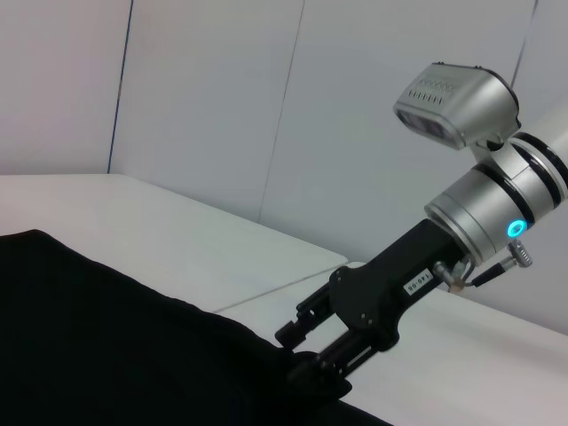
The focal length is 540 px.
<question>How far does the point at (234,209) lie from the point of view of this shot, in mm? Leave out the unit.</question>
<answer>1072</answer>
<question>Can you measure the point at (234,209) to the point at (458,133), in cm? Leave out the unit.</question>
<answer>74</answer>
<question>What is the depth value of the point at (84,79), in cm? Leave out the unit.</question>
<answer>104</answer>
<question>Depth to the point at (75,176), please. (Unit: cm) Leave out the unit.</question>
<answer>106</answer>
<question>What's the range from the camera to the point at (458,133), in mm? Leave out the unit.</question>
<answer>361</answer>
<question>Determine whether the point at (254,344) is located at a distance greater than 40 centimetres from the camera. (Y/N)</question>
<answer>Y</answer>
